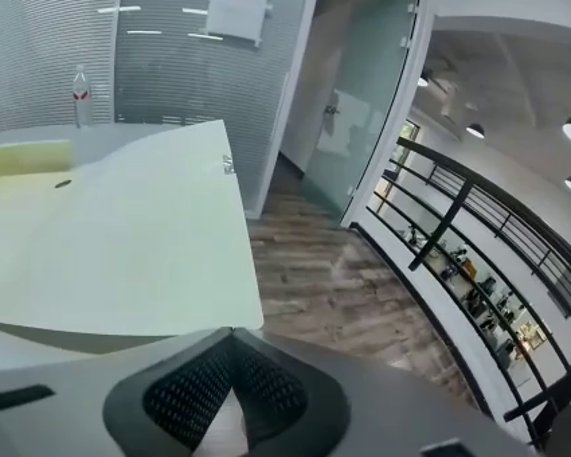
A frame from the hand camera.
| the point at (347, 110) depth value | 1.97 metres. |
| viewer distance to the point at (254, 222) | 1.66 metres. |
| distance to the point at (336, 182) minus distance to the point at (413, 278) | 0.57 metres. |
